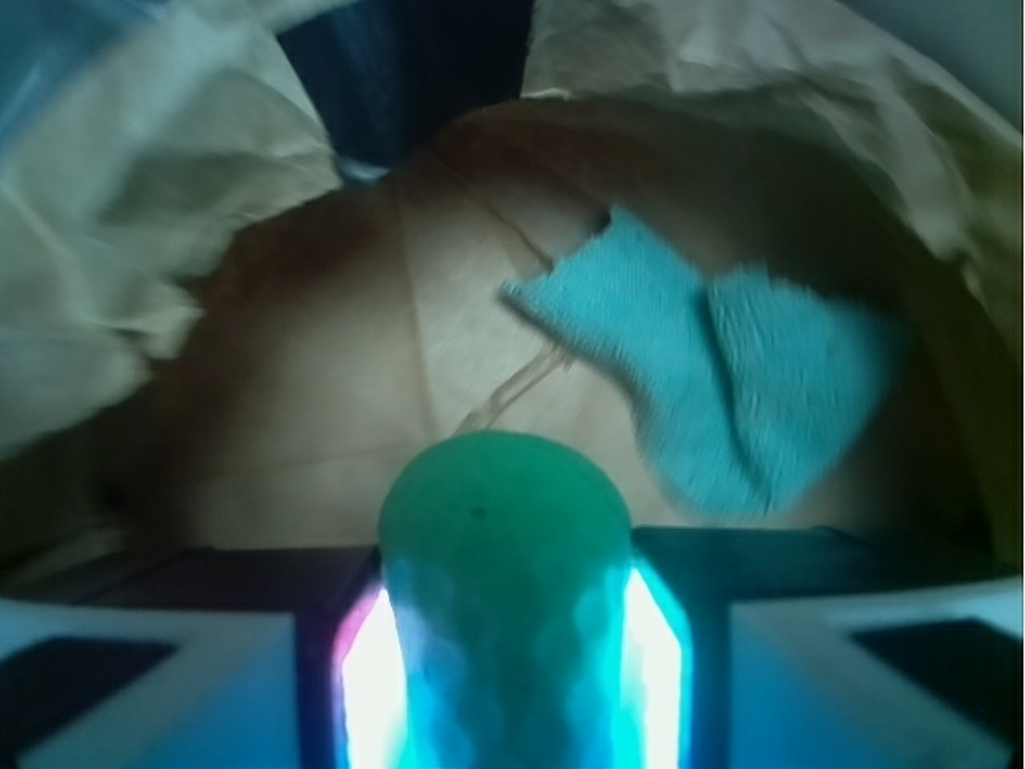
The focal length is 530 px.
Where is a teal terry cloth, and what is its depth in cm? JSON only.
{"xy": [756, 377], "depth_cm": 14.4}
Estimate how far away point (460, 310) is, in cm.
16.6
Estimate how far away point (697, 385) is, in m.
0.15
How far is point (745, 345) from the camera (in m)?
0.14
